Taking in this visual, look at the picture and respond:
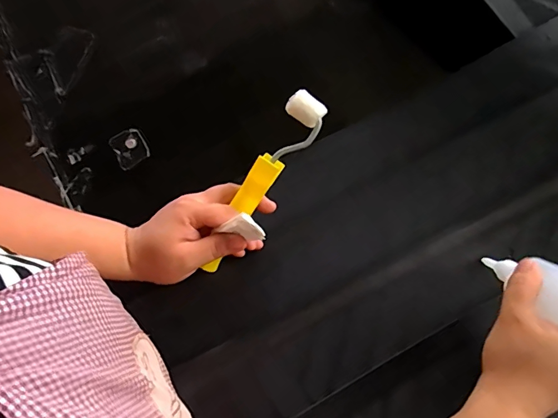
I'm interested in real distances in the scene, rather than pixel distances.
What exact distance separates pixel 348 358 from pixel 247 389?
10.5cm

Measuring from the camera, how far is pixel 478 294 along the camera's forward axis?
0.43 metres

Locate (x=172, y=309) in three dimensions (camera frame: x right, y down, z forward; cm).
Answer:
(-11.3, 10.8, 45.5)

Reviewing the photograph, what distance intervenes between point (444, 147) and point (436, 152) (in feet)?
0.03

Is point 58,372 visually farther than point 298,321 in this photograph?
No

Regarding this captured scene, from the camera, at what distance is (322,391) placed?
41.1 cm

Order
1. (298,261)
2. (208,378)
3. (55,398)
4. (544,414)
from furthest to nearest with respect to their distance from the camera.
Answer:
(298,261)
(208,378)
(544,414)
(55,398)

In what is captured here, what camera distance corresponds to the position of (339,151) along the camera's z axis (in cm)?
47.6

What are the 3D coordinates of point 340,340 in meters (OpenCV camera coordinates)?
(0.062, 0.133, 0.431)

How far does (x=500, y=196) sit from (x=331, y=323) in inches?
8.72

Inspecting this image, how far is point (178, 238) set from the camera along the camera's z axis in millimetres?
393

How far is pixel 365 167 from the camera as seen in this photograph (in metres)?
0.47

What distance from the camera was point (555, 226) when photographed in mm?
447

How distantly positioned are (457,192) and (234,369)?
297 millimetres

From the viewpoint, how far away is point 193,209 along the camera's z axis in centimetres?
40.0

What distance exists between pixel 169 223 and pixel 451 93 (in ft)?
1.08

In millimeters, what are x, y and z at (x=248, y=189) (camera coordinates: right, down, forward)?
(-30, -20, 421)

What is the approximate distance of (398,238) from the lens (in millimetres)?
458

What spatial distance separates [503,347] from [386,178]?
0.20m

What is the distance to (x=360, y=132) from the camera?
0.48 metres

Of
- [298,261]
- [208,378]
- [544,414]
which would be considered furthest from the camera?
[298,261]

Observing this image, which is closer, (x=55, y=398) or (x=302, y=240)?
(x=55, y=398)

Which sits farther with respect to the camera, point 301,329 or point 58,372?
point 301,329
